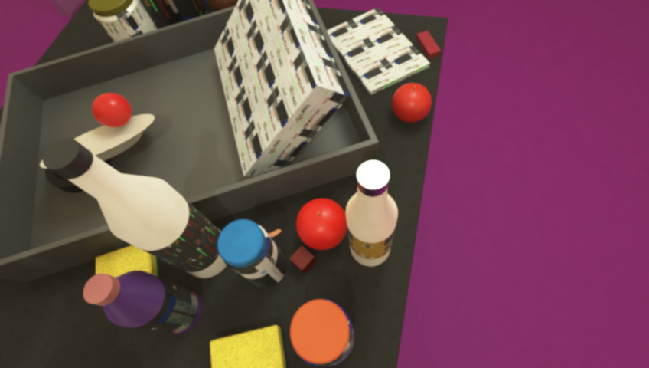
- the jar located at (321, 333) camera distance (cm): 39
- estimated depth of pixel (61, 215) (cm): 61
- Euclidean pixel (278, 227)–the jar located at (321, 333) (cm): 21
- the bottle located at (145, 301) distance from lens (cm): 39
